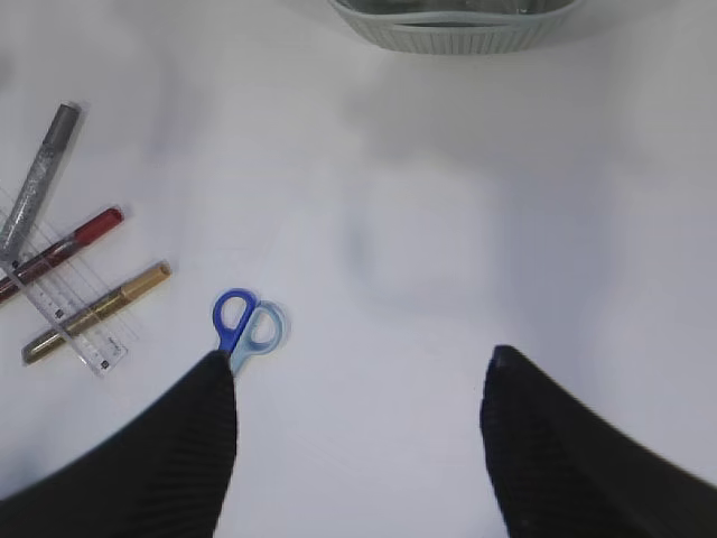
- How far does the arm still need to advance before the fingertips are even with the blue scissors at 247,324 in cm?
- 22.7 cm
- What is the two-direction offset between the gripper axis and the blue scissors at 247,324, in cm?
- 7.1 cm left, 13.2 cm down
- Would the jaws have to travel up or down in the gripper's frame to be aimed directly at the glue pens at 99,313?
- down
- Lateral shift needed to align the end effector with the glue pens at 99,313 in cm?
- 17.9 cm left
